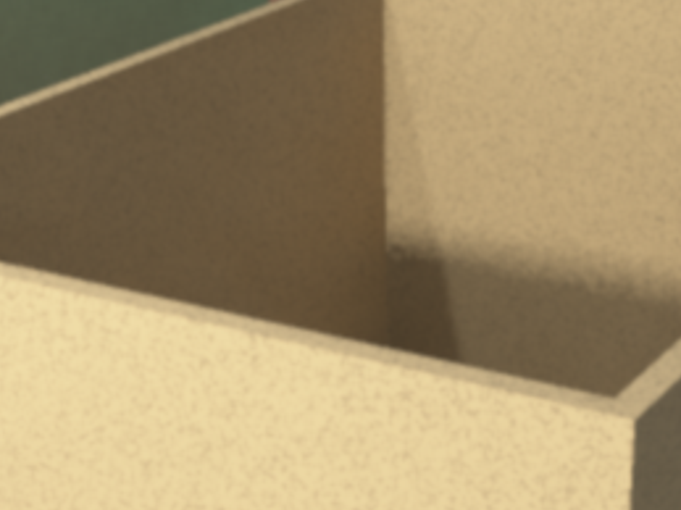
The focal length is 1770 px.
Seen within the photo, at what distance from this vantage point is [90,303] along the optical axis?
0.466m

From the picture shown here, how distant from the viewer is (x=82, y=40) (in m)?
1.371

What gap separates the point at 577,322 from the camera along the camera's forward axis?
2.791ft

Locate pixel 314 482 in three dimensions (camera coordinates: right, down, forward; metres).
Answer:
(-0.007, 0.057, 0.444)

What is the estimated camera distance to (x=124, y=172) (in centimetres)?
70.0

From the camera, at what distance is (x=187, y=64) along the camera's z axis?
28.53 inches

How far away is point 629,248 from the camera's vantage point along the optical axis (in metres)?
0.824

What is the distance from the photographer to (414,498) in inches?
16.89

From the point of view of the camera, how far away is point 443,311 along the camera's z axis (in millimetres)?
889

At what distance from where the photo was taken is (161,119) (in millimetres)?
715

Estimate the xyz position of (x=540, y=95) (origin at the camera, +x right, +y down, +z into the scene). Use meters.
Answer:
(0.090, -0.072, 0.824)

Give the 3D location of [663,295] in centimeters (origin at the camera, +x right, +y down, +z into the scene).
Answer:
(14.7, 1.9, 82.2)
